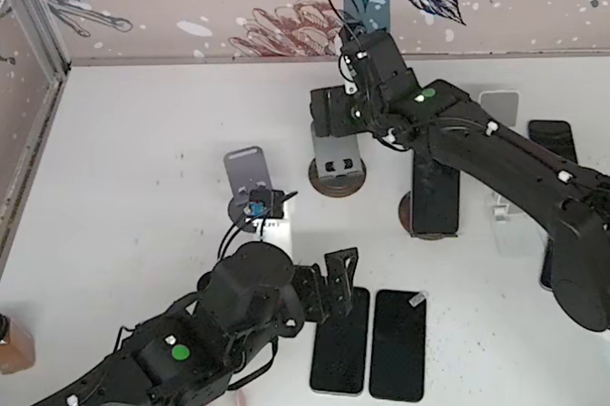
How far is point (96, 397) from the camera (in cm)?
51.6
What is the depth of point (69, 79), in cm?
122.3
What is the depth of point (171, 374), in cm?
55.7
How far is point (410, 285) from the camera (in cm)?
94.5
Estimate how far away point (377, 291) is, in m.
0.933
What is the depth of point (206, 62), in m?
1.271
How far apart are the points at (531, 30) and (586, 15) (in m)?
0.102
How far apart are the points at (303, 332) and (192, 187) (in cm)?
31.3
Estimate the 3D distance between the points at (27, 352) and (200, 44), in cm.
60.9
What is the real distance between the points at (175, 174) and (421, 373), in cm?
49.9
